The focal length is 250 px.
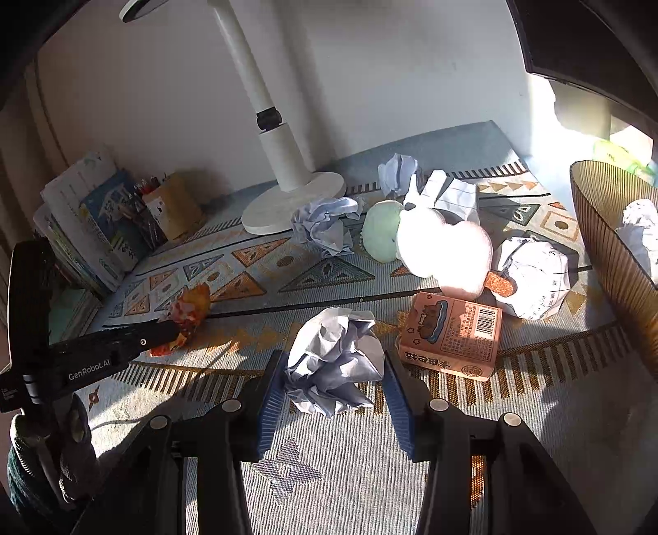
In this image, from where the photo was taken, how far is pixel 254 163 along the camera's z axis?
15.76 inches

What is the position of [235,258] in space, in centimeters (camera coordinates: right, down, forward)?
(-11.7, -4.1, 29.3)

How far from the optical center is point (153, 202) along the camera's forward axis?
0.349 metres

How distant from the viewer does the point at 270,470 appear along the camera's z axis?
11.7cm

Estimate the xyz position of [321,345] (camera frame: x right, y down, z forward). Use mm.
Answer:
(-4, 22, 101)

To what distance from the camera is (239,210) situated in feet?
1.341

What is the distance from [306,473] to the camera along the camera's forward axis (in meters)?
0.112

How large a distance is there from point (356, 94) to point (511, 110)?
25.8 cm

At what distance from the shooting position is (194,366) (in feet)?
0.624

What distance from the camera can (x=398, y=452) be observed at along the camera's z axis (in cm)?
10.9

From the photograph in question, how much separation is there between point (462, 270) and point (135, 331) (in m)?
0.222

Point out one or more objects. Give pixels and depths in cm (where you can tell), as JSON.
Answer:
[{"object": "brown basket", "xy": [609, 247]}, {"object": "plush toy", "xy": [436, 247], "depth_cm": 15.2}, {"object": "crumpled paper ball", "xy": [333, 342], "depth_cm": 10.0}, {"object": "mat", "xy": [370, 473], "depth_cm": 10.4}, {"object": "pink carton", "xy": [450, 338], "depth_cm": 12.4}]

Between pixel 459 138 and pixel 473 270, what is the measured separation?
0.977 feet

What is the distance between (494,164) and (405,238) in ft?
0.844

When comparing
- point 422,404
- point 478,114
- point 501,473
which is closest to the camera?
point 501,473

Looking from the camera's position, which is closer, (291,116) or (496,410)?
(496,410)

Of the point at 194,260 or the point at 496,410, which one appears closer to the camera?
the point at 496,410

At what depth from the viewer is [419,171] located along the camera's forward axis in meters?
0.250
